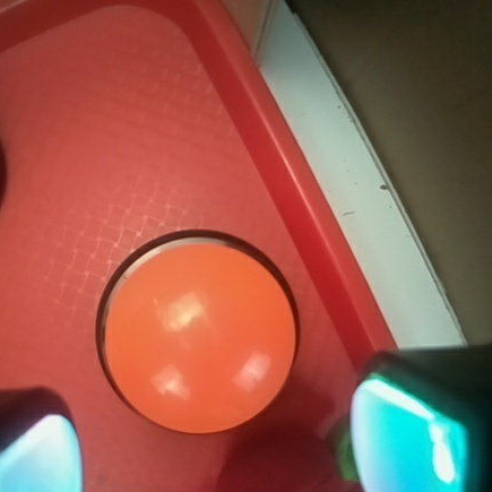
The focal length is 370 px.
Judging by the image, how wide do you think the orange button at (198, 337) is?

76 mm

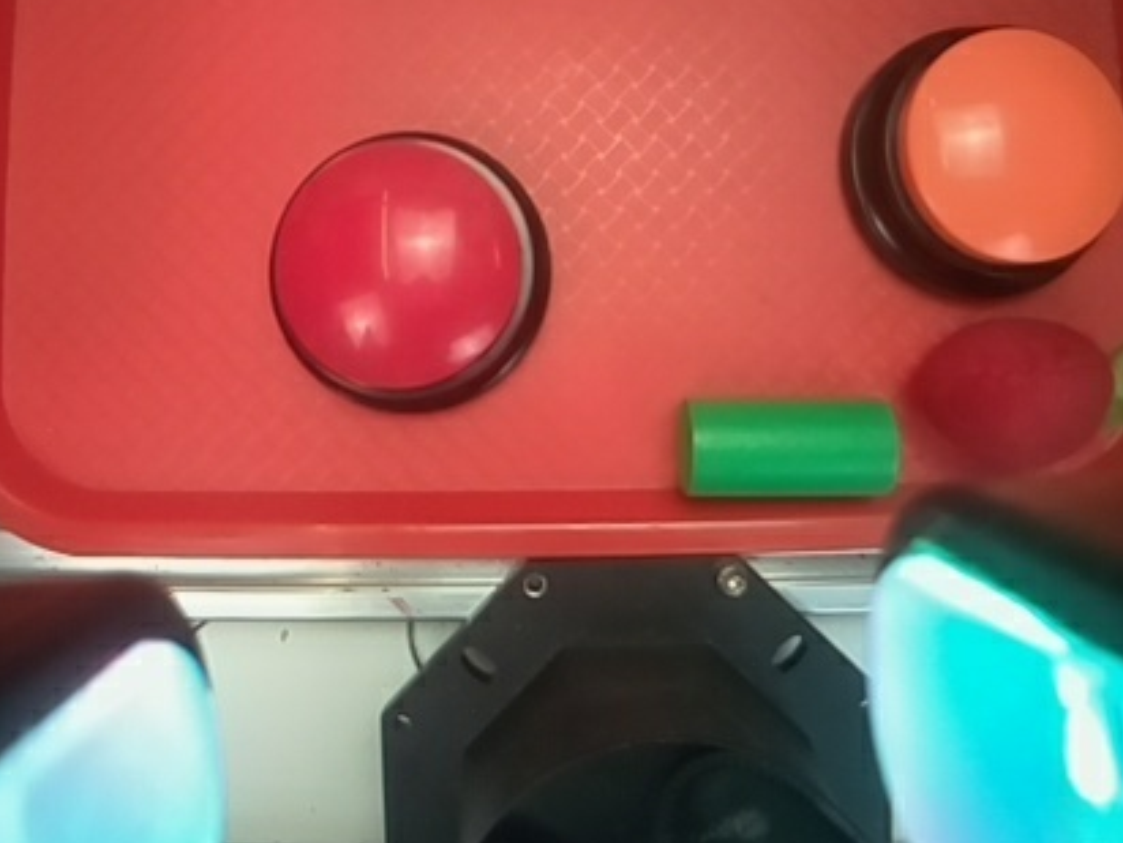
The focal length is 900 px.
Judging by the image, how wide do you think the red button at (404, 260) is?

81 mm

